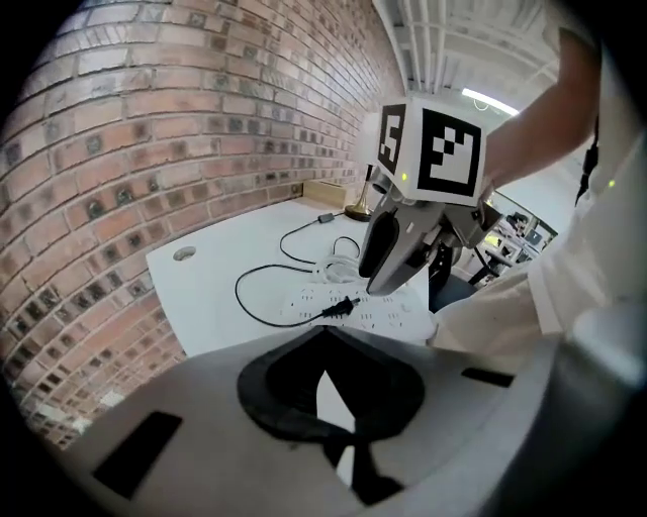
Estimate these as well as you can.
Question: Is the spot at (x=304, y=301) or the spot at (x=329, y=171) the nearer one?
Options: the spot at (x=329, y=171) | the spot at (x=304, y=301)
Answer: the spot at (x=304, y=301)

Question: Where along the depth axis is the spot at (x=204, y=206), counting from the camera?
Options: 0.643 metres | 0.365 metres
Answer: 0.365 metres

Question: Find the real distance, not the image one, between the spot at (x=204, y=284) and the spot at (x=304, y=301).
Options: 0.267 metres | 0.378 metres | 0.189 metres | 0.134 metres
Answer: 0.189 metres

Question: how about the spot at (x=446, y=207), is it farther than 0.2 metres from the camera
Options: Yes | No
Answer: No

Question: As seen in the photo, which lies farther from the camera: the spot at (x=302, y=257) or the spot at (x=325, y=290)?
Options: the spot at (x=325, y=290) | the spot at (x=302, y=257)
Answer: the spot at (x=302, y=257)

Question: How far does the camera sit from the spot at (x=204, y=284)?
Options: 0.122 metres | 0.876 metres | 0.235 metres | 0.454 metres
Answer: 0.235 metres

